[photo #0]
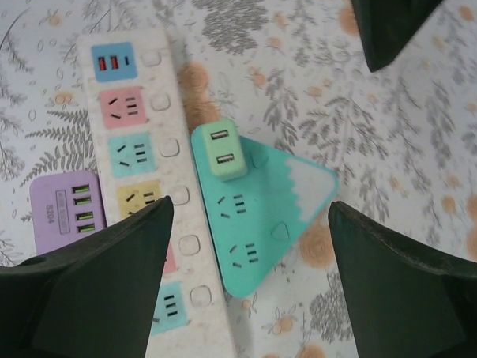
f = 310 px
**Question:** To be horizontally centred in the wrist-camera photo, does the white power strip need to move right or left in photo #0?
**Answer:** Right

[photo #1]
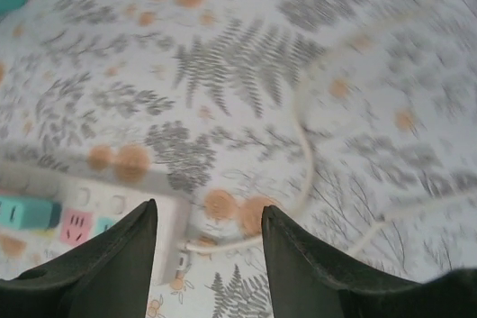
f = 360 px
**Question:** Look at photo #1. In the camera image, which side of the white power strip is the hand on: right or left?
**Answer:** Right

